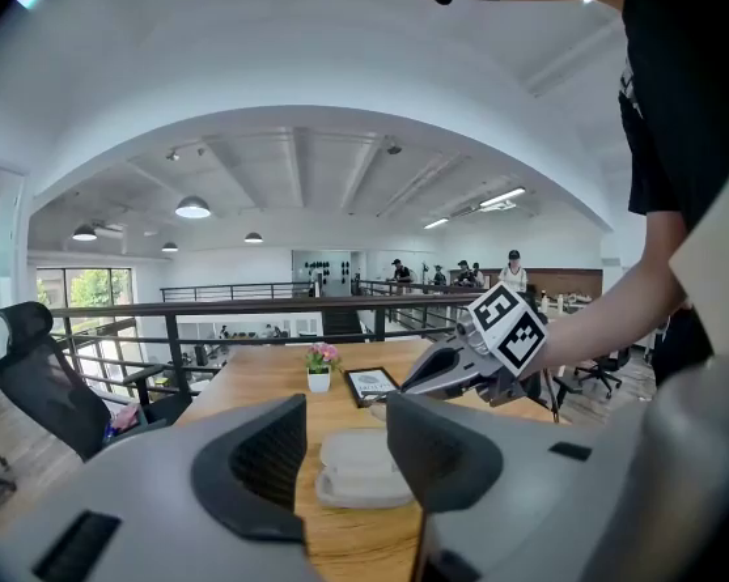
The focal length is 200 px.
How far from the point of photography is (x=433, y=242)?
6.486m

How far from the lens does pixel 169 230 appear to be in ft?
15.213

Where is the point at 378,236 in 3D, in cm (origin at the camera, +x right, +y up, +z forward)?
(46.7, 173.9, 615.4)

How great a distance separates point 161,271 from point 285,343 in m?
7.614

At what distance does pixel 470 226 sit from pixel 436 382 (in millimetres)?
6670

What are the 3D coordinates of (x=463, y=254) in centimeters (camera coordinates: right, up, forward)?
(309.9, 114.8, 586.2)

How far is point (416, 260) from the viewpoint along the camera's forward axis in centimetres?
643.1

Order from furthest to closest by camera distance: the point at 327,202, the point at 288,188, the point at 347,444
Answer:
the point at 327,202, the point at 288,188, the point at 347,444

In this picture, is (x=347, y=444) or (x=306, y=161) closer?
(x=347, y=444)

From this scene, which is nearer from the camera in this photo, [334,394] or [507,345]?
[507,345]

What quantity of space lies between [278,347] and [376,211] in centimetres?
581.3

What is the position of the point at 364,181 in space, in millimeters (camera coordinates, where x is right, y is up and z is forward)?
(38, 2728, 4575)

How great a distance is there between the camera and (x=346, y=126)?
114.4 centimetres

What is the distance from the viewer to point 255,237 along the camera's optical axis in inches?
195.69

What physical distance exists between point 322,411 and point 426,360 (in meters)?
0.342

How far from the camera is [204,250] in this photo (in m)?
5.121

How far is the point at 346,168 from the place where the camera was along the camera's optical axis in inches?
160.99

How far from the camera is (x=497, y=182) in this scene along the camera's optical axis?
390.5 cm

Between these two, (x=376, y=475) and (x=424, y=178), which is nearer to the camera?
(x=376, y=475)

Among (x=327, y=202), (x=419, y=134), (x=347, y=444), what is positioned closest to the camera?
(x=347, y=444)

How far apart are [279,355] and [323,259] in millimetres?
5414

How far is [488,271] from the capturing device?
522.3 centimetres

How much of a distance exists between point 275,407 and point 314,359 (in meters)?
0.494
